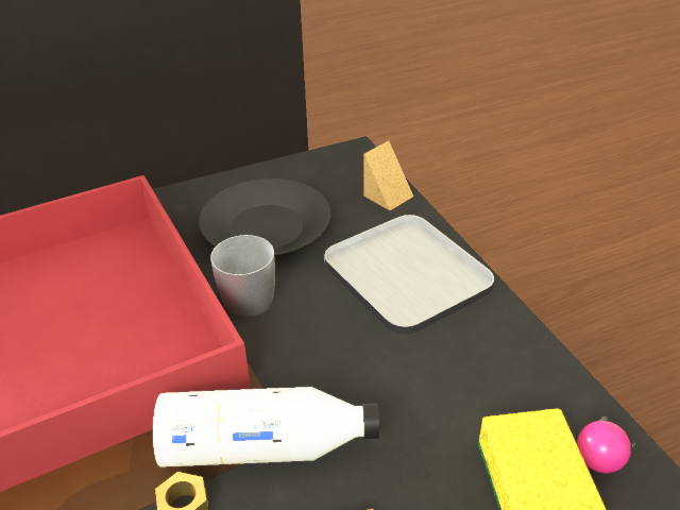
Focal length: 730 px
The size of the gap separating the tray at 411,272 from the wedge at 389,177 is 1.1 inches.
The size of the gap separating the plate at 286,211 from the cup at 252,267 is 0.7 inches.
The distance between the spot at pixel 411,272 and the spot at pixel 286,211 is 7.5 inches.
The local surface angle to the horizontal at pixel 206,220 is 29°.
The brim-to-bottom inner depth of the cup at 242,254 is 2.2 inches.
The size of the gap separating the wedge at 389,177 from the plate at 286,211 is 2.3 inches.
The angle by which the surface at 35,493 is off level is 0°.
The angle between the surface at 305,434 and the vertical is 37°.
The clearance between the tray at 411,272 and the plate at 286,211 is 0.7 inches.
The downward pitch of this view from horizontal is 39°.
